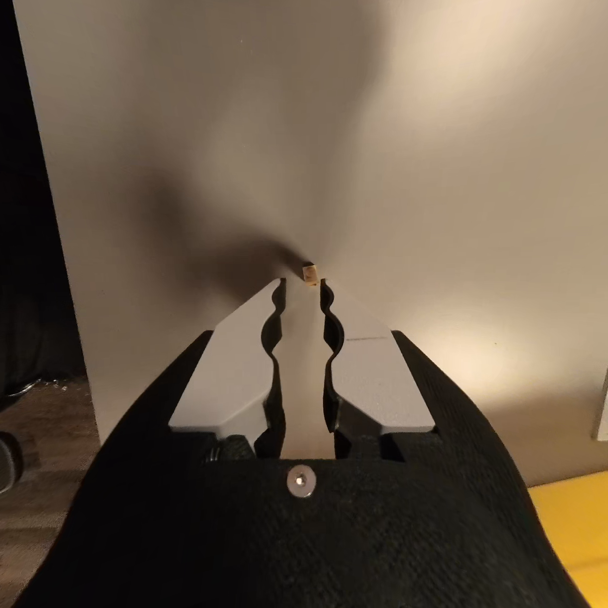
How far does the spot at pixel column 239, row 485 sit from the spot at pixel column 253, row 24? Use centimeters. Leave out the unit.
20.1
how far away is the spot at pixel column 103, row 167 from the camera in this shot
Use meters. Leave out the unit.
0.147
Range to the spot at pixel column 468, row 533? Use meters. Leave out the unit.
0.043
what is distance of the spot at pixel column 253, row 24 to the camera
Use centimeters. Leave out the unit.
13.4
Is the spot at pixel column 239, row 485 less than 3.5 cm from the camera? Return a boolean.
False
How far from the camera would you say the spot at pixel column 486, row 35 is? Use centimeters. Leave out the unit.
13.6
